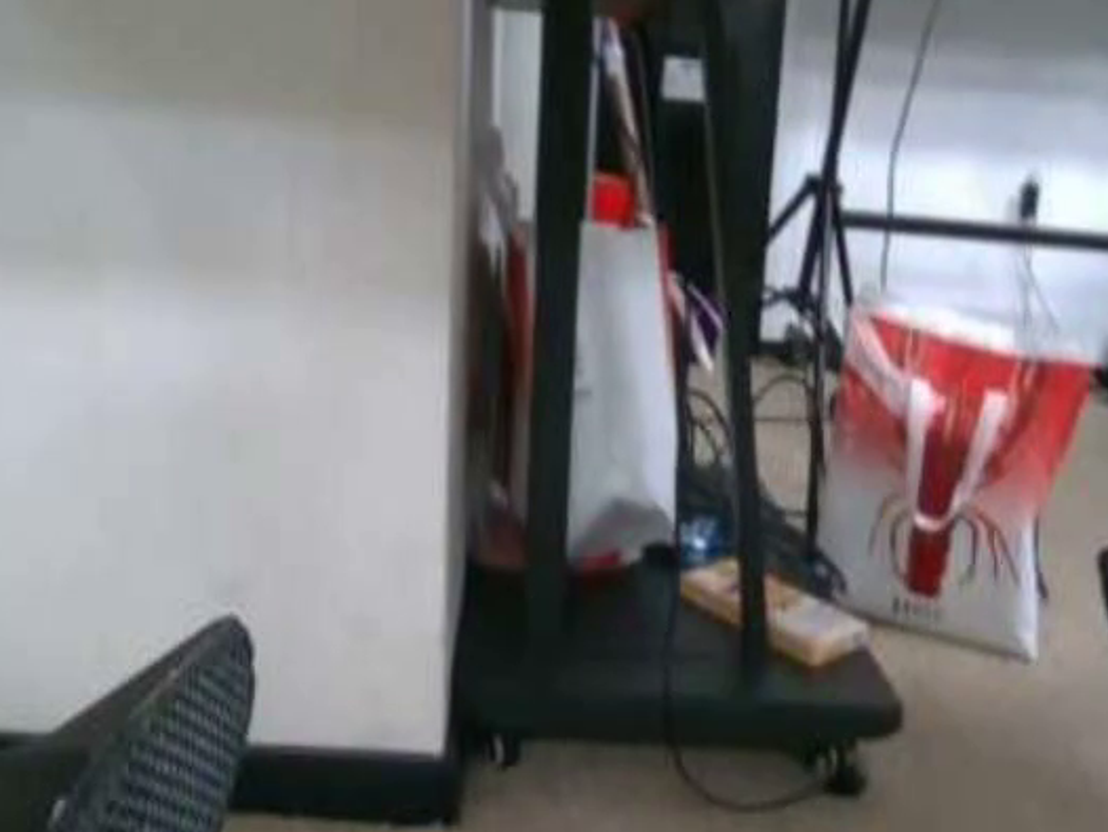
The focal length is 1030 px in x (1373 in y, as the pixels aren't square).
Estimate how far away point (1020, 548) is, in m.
1.25
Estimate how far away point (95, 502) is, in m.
0.80
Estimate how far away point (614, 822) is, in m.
0.90
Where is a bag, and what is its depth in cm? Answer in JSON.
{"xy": [959, 411], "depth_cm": 124.6}
